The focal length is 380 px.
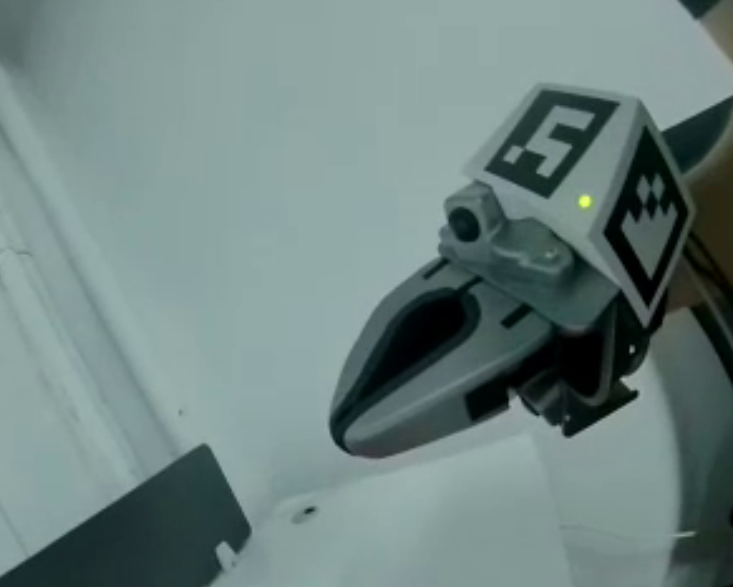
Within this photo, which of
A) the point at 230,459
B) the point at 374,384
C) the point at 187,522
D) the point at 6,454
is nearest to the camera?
the point at 374,384

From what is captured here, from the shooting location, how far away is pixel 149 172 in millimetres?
906

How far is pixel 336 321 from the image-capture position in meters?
0.845

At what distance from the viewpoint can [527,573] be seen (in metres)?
0.388

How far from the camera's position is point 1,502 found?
34.2 cm

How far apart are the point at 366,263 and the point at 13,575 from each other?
0.836 meters

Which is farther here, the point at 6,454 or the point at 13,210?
the point at 13,210

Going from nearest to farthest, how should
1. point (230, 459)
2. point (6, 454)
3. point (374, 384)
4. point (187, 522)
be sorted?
point (374, 384)
point (6, 454)
point (187, 522)
point (230, 459)

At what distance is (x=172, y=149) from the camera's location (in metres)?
0.906

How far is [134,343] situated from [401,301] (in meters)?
0.743

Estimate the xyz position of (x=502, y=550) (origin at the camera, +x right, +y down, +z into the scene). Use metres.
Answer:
(0.201, 0.305, 0.444)

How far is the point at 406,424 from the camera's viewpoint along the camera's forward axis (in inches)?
7.10

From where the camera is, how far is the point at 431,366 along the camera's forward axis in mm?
195

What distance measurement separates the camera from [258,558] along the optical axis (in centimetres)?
59.5

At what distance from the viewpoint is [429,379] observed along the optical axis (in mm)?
190

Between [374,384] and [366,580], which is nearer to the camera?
[374,384]

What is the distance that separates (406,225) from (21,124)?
1.033 meters

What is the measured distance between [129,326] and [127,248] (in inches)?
9.85

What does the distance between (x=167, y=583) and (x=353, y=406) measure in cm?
56.0

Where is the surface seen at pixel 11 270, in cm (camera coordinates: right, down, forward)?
(-67.5, -10.5, 56.2)

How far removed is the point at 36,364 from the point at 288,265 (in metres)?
0.576

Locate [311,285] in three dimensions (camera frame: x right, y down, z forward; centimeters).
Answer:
(-11.6, -1.8, 85.5)
